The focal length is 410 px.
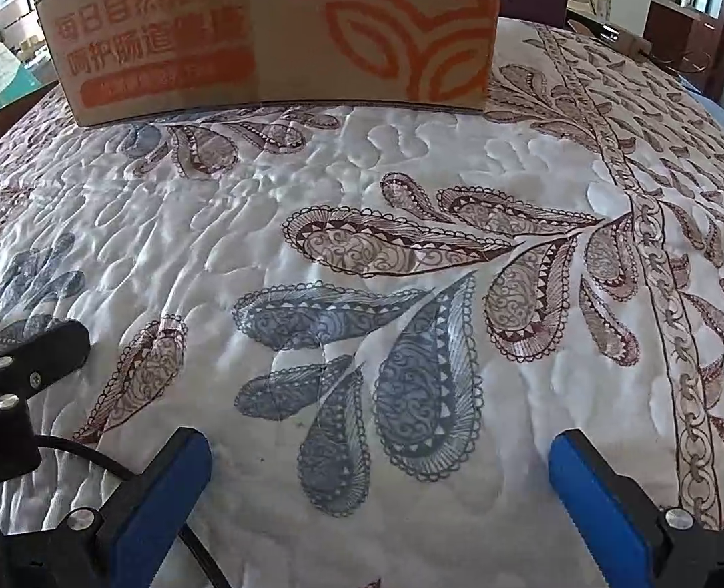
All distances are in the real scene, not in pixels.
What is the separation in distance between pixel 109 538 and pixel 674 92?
21.03 inches

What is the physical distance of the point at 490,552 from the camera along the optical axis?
0.089 metres

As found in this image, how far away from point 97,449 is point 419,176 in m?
0.178

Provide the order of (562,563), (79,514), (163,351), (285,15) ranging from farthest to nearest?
(285,15) > (163,351) > (562,563) > (79,514)

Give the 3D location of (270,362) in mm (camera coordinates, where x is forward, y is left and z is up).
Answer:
(130, 30, -22)

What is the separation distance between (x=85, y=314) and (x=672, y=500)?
230 millimetres

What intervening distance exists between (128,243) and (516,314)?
172 millimetres

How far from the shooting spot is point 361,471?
10.7cm

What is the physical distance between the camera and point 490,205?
0.581 feet

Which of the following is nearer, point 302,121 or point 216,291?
point 216,291

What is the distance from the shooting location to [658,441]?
104 mm

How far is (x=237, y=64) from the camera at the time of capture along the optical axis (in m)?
0.225

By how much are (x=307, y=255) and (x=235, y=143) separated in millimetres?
109

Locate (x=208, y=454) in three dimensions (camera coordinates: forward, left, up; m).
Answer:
(0.105, 0.044, -0.046)

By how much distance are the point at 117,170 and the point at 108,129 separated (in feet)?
0.295

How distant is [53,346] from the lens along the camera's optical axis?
114 millimetres

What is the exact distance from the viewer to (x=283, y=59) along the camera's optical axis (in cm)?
22.0

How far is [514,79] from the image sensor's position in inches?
11.12

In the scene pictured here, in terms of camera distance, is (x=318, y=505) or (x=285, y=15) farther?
(x=285, y=15)

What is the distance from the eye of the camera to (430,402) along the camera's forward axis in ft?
0.392

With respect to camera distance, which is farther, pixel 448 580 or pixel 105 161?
pixel 105 161

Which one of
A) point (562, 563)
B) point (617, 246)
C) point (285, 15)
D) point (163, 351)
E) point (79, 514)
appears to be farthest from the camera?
point (285, 15)

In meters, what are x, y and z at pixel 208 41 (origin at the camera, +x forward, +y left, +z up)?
(0.211, 0.098, 0.161)
